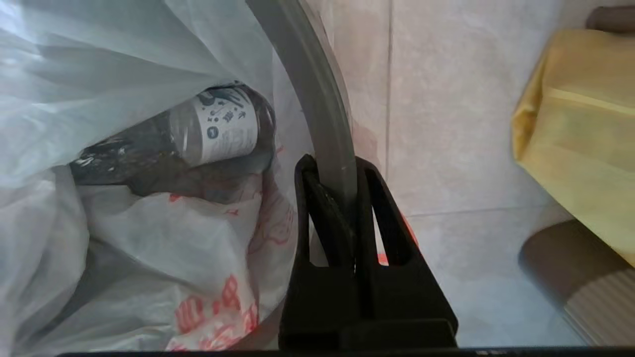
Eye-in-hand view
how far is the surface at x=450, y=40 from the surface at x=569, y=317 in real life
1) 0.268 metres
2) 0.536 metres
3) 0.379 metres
3
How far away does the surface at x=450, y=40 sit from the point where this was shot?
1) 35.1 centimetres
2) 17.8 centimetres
1
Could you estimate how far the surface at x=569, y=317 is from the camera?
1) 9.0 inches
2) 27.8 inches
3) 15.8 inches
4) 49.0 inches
3
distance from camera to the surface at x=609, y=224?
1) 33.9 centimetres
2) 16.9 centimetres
1
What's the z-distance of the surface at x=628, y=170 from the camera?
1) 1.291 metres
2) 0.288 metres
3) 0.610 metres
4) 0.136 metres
2
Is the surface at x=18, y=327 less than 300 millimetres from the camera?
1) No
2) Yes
2
